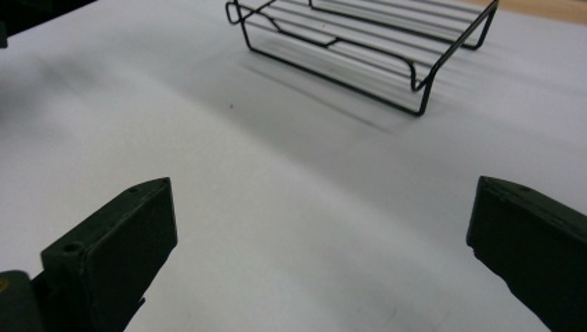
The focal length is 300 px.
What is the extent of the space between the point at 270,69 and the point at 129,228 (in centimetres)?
25.3

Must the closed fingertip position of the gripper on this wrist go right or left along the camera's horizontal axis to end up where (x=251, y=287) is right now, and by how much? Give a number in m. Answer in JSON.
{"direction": "left", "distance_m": 0.032}

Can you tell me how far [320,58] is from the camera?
296 mm

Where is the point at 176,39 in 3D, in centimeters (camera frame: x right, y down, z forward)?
(-14.3, -15.5, 36.8)

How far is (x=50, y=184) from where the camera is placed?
9.40 inches

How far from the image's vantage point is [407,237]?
0.171 metres

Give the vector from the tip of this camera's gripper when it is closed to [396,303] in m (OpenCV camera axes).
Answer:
(0.043, 0.063, 0.038)

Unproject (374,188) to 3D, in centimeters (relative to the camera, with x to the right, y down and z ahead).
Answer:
(5.3, 1.5, 19.4)

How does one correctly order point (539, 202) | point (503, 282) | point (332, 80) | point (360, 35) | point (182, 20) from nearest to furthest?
point (539, 202) < point (503, 282) < point (332, 80) < point (360, 35) < point (182, 20)

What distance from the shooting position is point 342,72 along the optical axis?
0.277m

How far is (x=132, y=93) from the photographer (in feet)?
1.006

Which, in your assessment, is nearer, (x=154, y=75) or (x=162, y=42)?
(x=154, y=75)

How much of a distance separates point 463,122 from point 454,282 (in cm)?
12.1

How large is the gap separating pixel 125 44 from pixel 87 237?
398mm

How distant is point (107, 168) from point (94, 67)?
0.184 m

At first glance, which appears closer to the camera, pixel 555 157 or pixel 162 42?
pixel 555 157

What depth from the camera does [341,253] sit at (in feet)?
0.559

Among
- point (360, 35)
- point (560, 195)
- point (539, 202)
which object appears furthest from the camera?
point (360, 35)

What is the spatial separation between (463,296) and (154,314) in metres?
0.161

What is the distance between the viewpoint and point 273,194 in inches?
7.97

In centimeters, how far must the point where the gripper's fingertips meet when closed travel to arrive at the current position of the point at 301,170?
10.0

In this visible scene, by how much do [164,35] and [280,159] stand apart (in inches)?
10.82

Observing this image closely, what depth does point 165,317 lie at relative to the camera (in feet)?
0.528

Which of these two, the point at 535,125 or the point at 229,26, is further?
the point at 229,26

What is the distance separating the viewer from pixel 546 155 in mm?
192

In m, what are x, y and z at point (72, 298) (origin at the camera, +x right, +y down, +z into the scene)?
(-0.043, 0.026, 0.058)

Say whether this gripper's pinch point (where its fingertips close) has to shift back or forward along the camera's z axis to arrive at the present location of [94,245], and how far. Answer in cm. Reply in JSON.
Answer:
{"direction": "back", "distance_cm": 5.3}
